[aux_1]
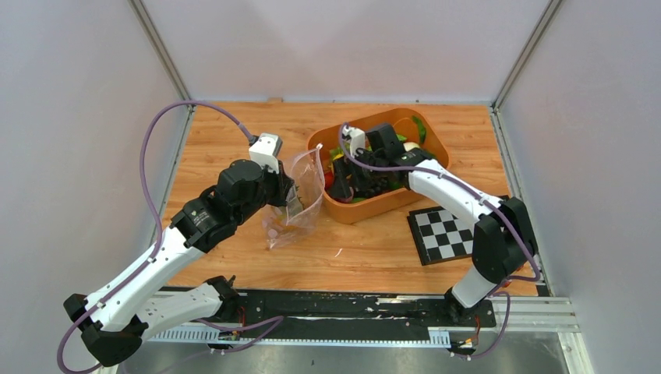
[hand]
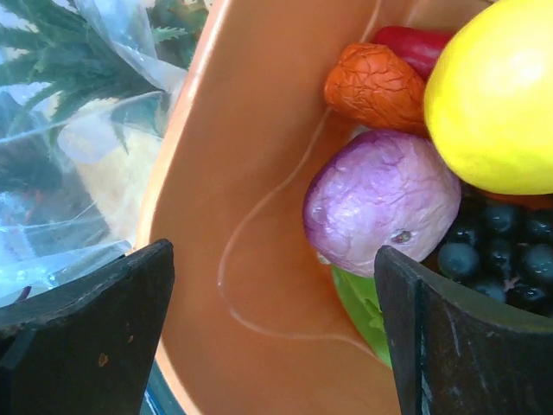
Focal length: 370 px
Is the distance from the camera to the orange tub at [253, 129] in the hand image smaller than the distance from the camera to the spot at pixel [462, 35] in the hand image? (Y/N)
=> N
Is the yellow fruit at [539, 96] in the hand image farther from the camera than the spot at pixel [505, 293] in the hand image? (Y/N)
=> N
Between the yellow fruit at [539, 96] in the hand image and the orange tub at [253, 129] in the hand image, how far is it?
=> ~4.2in
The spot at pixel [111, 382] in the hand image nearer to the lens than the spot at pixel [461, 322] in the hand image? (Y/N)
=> N
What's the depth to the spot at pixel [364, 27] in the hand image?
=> ~7.4in
